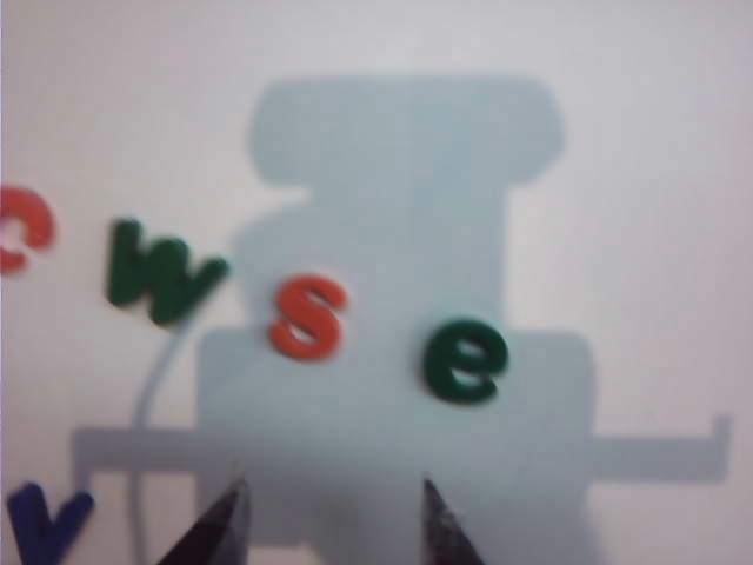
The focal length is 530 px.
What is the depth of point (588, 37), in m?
0.145
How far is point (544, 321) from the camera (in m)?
0.149
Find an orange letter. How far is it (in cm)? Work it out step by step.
Pixel: (301, 311)
Edges: (298, 357), (317, 275)
Apparent span = √((317 − 298)² + (357 − 275)²) = 84 px
Actual span ≈ 2.3 cm
Distance = focal length × actual span ÷ apparent span = 530 × 2.3 ÷ 84 = 14.5 cm
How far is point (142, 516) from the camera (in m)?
0.156
